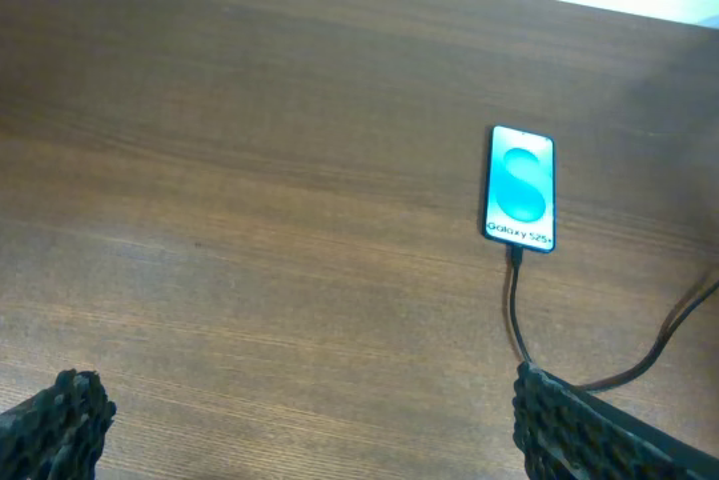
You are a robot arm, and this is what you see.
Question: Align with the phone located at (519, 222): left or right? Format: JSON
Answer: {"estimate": "right"}

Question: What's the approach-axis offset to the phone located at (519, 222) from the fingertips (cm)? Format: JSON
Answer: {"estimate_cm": 35.1}

